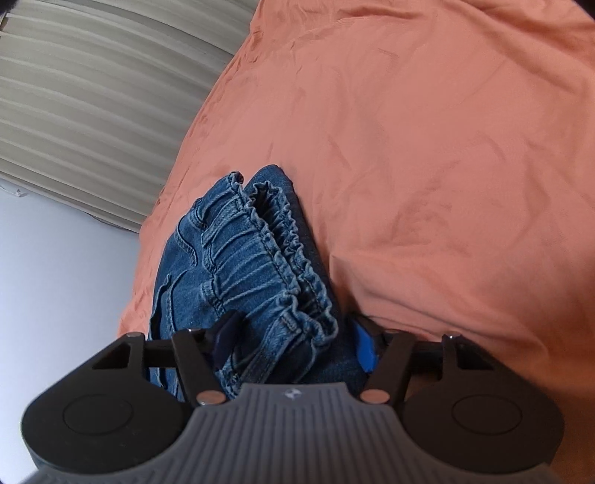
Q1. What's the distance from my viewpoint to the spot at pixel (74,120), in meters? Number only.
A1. 1.168

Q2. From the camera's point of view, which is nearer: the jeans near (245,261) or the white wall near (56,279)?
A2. jeans

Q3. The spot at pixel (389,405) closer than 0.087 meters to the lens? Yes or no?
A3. yes

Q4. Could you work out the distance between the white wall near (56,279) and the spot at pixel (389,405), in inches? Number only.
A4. 66.4

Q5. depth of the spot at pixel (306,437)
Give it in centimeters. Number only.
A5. 4.4

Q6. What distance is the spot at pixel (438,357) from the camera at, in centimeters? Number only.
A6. 7.4

